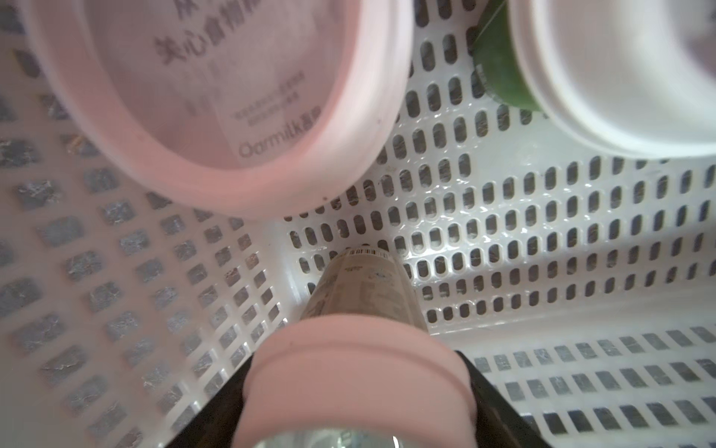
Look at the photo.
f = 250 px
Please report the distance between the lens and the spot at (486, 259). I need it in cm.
14 centimetres, roughly.
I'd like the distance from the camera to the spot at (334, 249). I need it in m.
I'd say 0.14 metres.
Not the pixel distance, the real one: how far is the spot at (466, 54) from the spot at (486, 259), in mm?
Approximately 94 millimetres.
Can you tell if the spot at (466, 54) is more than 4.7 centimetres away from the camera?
yep
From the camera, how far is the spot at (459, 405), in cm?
Looks like 6 centimetres.
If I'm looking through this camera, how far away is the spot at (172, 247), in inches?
The depth is 4 inches.
